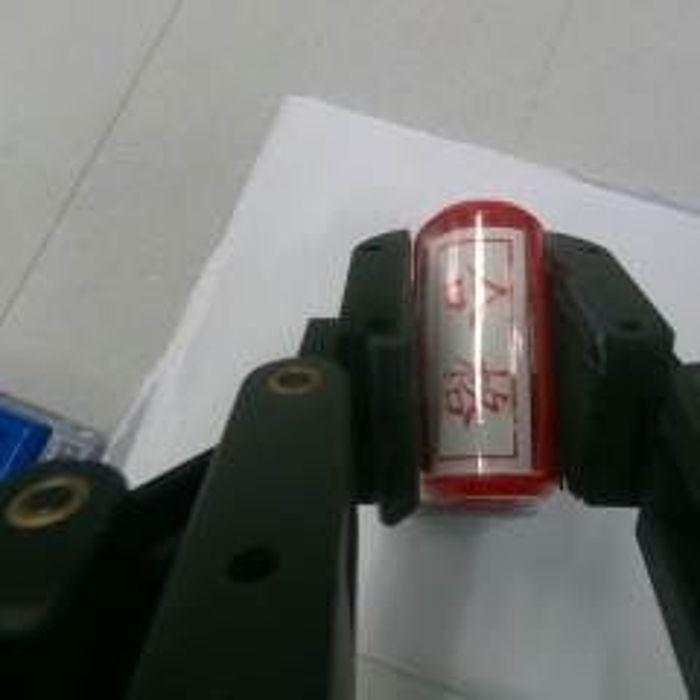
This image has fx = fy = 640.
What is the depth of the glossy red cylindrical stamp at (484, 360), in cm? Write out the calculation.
Actual size ≈ 5.0 cm
Edges: (479, 202), (490, 505)
Size in the image = √((490 − 479)² + (505 − 202)²) = 303 px
Distance from the camera = focal length × actual size ÷ size in the image = 640 × 5.0 ÷ 303 = 10.6 cm
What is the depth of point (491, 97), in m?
0.152
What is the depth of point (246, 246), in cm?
13.8
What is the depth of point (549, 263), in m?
0.107
